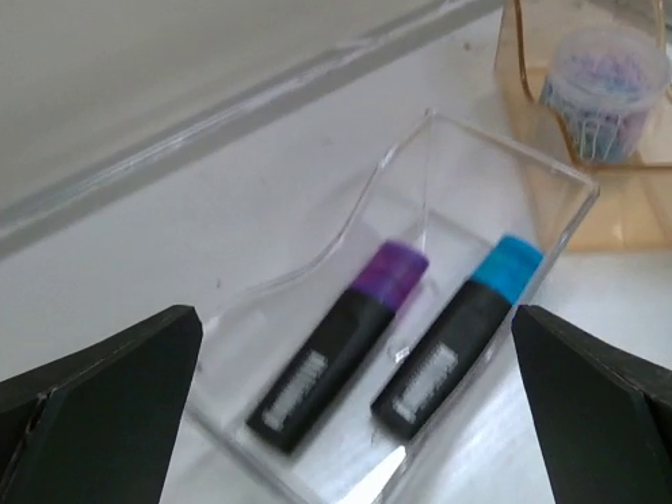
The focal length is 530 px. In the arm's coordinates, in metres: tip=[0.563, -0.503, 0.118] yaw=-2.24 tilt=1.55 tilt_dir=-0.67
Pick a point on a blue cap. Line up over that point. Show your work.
Blue cap: at (511, 263)
Spot straight below the gripper: (360, 426)
Error right in the image: about 0.067 m
Error up in the image: about 0.065 m
Image right, in the arm's axes = (cos(yaw), sin(yaw)) = (cos(-2.24), sin(-2.24)) = (-0.620, -0.784)
Image up, in the arm's axes = (-sin(yaw), cos(yaw)) = (0.784, -0.620)
Move = error right * image right + error up * image up = 0.067 * (-0.620, -0.784) + 0.065 * (0.784, -0.620) = (0.009, -0.093) m
Goal = tip + move = (0.563, -0.503) + (0.009, -0.093) = (0.572, -0.596) m
Distance to move = sqrt(0.009^2 + (-0.093)^2) = 0.093 m
Lined up before the move (within 0.02 m)? 0.093 >= 0.02, so no
